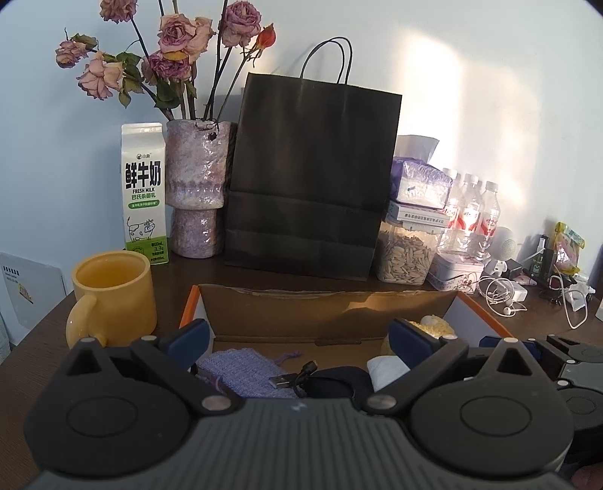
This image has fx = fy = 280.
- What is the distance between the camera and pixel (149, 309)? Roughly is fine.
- ~0.28 m
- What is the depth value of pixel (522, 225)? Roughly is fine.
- ~0.58 m
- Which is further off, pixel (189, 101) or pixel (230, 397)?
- pixel (189, 101)
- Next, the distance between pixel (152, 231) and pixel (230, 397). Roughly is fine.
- ~0.42 m
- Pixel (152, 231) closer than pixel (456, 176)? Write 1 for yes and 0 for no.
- 1
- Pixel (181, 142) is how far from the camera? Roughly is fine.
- ~0.39 m
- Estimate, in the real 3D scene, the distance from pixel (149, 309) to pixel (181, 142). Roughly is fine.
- ~0.27 m
